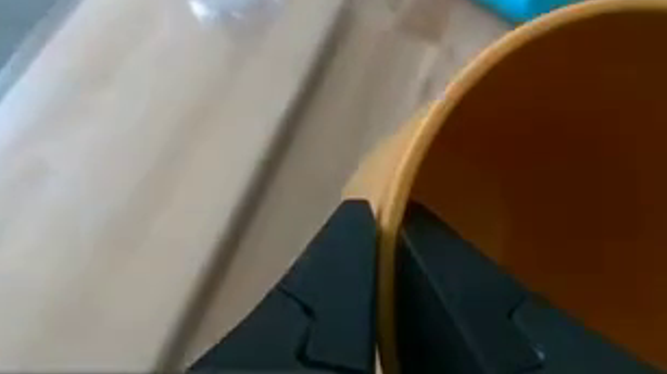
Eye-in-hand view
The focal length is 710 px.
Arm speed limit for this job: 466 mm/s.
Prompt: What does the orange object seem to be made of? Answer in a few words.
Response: It looks like plastic.

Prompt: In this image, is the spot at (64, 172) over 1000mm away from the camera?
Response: no

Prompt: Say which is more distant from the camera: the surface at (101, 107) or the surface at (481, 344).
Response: the surface at (101, 107)

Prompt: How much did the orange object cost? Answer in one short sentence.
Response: I can't tell its price from the photo.

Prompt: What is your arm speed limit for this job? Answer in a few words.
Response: 466 mm/s

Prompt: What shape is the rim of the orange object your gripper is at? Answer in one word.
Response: Round

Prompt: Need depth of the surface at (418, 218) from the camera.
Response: approx. 99mm

